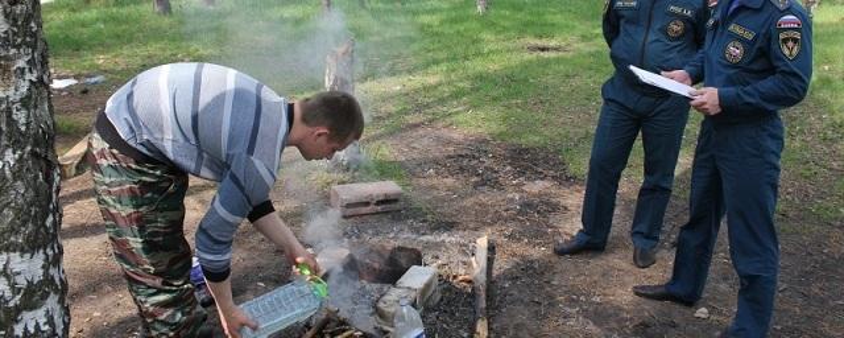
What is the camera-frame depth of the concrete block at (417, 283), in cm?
389.5
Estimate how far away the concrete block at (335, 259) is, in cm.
406.6
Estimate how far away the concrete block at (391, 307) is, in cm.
364.5
